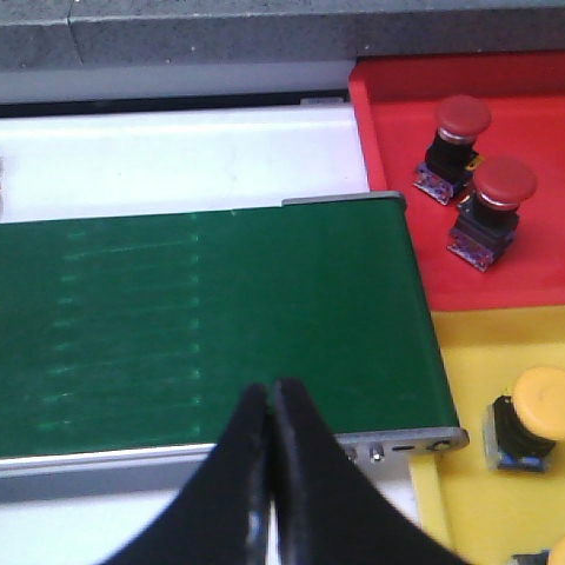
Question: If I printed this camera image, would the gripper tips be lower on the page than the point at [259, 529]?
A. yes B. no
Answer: B

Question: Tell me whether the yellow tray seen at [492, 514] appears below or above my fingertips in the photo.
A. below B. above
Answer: A

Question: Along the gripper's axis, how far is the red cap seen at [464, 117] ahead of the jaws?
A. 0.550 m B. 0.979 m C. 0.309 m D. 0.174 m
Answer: C

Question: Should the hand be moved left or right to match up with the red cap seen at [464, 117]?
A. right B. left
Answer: A

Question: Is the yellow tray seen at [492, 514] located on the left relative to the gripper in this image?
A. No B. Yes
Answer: A

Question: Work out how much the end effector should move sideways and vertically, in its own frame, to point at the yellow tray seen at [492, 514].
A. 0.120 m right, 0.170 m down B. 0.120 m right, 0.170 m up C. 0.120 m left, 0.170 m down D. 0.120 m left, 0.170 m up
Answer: A

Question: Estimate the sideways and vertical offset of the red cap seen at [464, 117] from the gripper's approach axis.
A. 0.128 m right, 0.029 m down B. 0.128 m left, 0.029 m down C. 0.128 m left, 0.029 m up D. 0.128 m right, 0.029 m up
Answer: D

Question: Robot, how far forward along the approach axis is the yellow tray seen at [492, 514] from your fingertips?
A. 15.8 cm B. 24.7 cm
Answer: A

